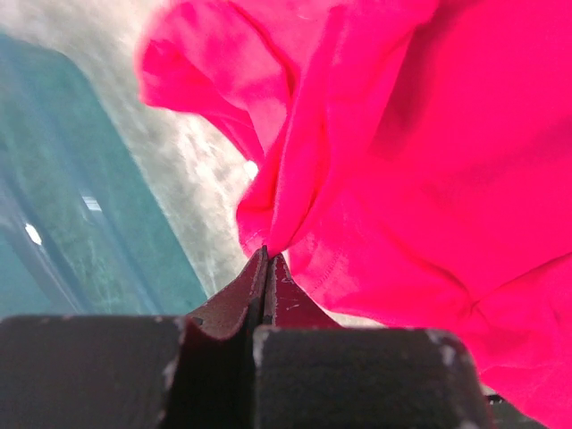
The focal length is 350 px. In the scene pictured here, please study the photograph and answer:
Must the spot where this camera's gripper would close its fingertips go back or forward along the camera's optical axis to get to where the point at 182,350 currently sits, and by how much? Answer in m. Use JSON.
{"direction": "back", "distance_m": 0.112}

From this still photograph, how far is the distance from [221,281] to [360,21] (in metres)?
0.245

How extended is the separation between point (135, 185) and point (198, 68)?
0.153 metres

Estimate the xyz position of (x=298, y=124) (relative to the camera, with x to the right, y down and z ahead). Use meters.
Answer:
(0.006, -0.041, 0.157)

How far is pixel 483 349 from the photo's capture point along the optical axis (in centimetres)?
22.0

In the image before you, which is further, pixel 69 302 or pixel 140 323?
pixel 69 302

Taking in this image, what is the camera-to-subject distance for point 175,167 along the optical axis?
0.304 meters

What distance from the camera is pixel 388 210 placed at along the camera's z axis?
0.230 m

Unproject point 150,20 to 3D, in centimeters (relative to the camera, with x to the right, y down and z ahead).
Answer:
(-10.4, -15.2, 26.8)

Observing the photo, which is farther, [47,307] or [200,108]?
[47,307]

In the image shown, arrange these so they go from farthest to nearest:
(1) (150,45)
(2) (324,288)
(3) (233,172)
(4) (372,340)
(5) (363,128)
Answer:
(3) (233,172), (2) (324,288), (1) (150,45), (5) (363,128), (4) (372,340)

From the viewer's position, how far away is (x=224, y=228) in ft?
1.003

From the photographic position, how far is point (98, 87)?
30.7 centimetres

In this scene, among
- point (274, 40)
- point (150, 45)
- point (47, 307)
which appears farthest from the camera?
point (47, 307)

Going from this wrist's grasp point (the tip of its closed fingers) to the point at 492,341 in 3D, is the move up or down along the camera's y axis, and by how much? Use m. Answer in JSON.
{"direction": "down", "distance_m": 0.062}

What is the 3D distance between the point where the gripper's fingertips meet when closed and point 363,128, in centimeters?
7.8

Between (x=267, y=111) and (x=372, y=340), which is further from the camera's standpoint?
(x=267, y=111)

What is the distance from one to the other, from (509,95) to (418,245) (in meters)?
0.101

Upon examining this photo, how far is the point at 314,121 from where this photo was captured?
0.522ft

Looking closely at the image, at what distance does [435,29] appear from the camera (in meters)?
0.186

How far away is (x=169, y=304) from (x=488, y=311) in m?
0.287

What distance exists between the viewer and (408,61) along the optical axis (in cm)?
19.4

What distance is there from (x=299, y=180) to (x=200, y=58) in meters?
0.117

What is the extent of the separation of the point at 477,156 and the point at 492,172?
1.3 centimetres

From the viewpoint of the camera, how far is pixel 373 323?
10.98 inches

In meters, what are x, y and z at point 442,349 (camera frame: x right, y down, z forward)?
(0.015, 0.012, 0.032)

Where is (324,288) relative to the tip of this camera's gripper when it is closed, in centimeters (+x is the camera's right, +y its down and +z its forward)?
(3.6, 3.5, 11.0)
